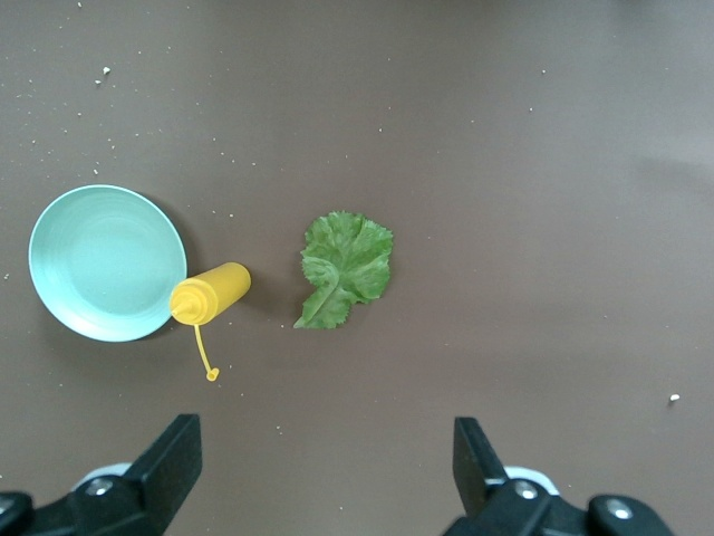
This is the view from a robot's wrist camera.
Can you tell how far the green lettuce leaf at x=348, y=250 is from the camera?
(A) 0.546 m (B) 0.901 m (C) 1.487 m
A
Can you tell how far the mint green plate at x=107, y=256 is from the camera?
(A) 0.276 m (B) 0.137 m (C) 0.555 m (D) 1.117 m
C
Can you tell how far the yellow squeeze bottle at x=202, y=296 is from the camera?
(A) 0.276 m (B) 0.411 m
B
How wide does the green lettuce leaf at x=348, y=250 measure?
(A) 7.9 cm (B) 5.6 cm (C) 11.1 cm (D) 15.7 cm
C
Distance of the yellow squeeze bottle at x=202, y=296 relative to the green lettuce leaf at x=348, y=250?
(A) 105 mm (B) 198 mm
B
